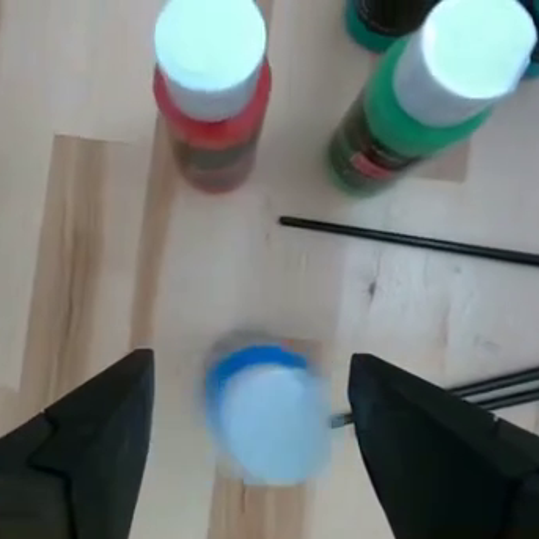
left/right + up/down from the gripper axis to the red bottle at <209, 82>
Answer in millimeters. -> 10 millimeters left, 58 millimeters up
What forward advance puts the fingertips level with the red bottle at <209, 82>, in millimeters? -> 35 millimeters
